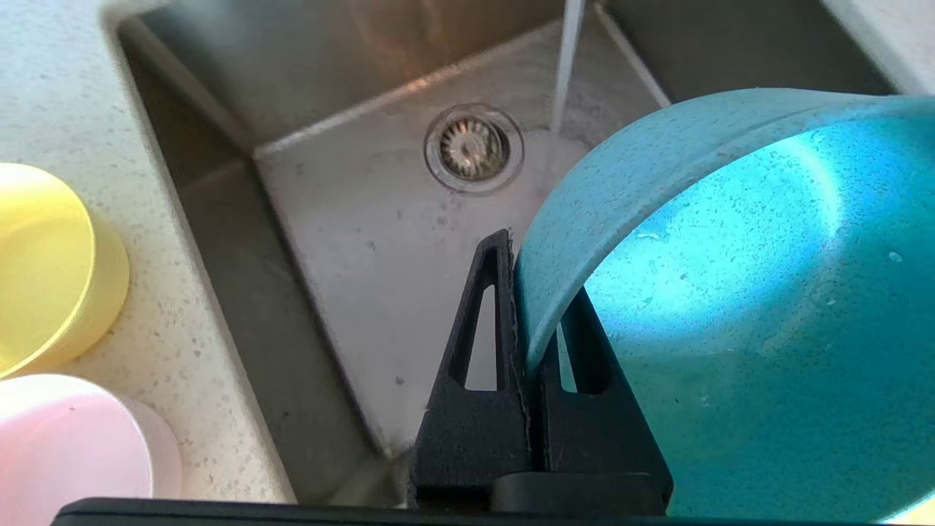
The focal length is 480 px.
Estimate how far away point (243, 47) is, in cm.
43.3
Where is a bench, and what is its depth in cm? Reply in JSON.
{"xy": [183, 351], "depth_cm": 28.3}
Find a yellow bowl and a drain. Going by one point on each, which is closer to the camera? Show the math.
Yellow bowl: at (44, 264), depth ≈ 28.9 cm
Drain: at (472, 147), depth ≈ 58.5 cm
Compare the depths: 28.9 < 58.5
Closer: yellow bowl
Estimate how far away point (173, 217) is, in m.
0.308
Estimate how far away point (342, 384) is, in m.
0.471
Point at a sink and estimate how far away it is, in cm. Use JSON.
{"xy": [380, 220], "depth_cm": 55.3}
